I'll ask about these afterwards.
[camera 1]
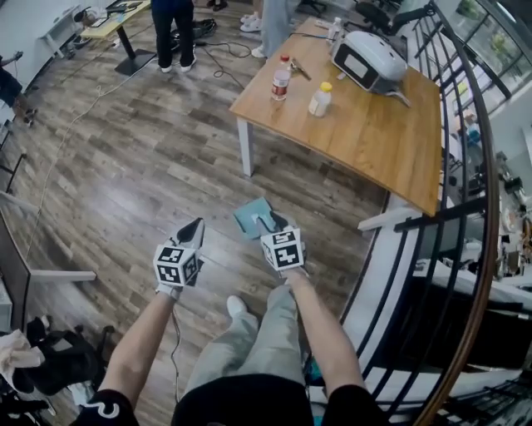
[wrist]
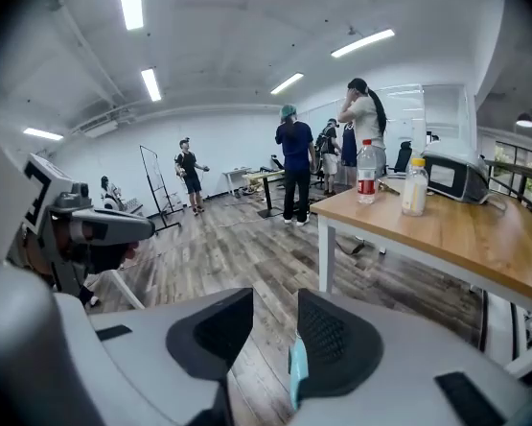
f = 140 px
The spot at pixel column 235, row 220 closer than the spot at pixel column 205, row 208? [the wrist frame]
Yep

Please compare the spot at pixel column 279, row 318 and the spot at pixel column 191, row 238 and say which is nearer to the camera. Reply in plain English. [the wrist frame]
The spot at pixel column 279, row 318, by the look of it.

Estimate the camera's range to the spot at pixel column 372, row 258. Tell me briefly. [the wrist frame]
Approximately 1.13 m.

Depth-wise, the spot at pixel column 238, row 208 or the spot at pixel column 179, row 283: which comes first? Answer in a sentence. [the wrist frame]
The spot at pixel column 179, row 283 is closest.

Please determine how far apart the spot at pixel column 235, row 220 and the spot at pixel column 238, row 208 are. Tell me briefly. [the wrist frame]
~0.63 m

